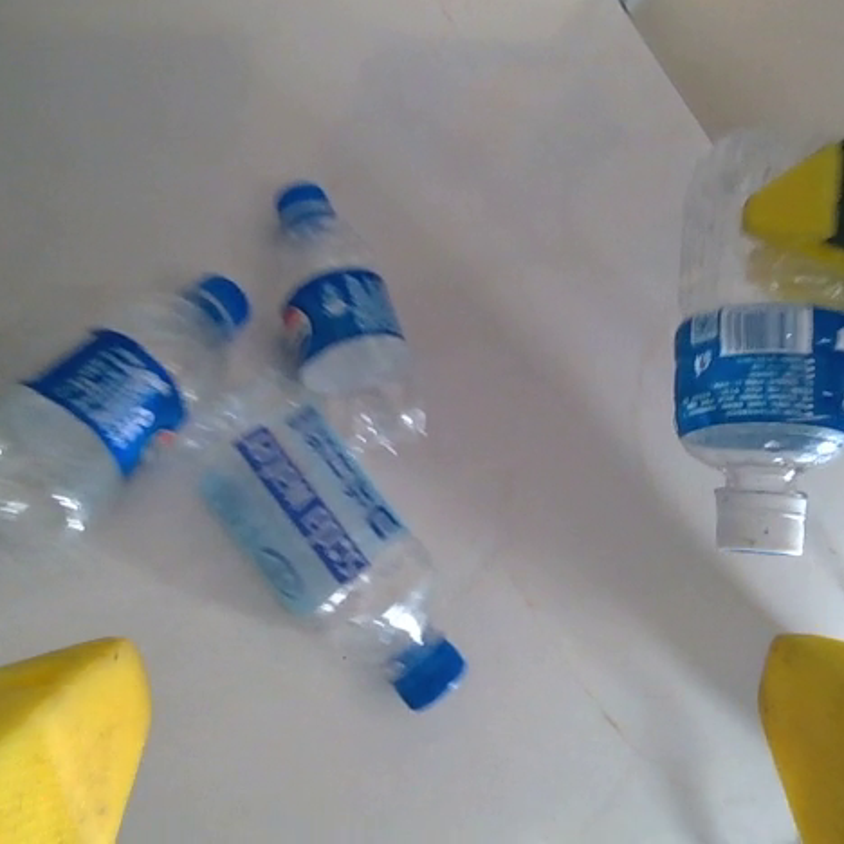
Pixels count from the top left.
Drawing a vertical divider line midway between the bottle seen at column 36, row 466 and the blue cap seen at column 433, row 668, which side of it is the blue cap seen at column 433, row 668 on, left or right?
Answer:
right
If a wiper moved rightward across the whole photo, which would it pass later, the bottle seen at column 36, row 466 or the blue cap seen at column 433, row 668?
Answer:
the blue cap
